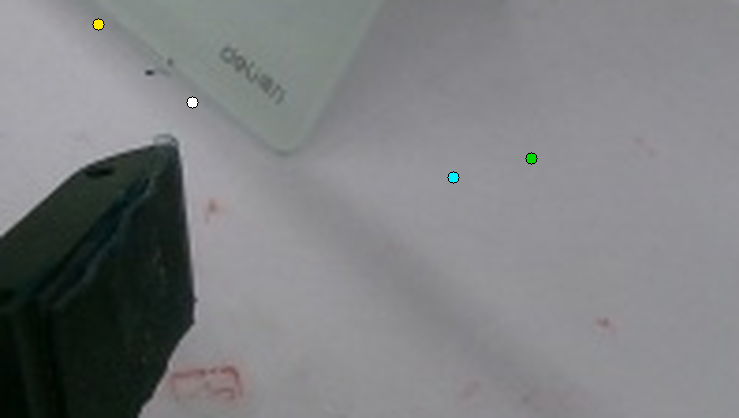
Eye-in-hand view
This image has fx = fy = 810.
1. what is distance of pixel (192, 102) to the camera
about 21.9 cm
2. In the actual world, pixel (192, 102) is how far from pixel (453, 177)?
about 7.4 cm
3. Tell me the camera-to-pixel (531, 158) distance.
about 24.4 cm
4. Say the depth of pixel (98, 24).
about 23.0 cm
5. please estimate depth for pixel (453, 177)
about 22.9 cm
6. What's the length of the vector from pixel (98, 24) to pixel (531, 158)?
about 13.1 cm
